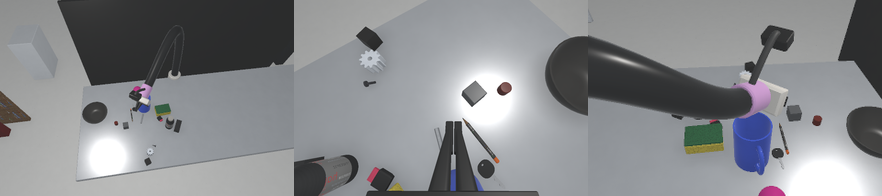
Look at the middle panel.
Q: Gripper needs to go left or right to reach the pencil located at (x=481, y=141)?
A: right
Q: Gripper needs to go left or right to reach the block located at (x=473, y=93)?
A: right
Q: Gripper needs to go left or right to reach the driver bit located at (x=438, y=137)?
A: left
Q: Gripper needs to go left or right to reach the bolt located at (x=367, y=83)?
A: left
